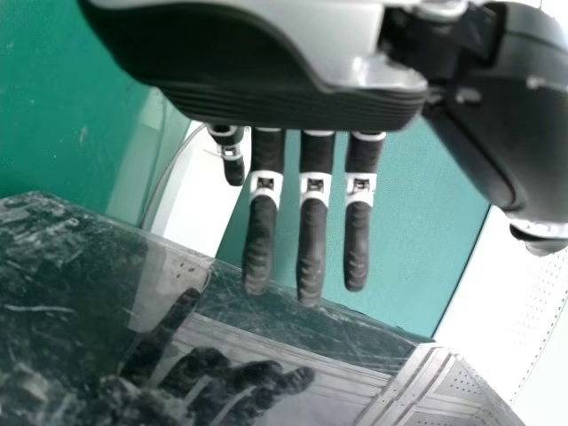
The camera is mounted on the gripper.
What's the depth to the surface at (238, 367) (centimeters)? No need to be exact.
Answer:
13 cm.
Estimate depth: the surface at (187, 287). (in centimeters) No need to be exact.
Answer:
19 cm.
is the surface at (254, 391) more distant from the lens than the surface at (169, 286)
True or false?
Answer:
False.
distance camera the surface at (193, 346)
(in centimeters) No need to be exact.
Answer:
14 cm.
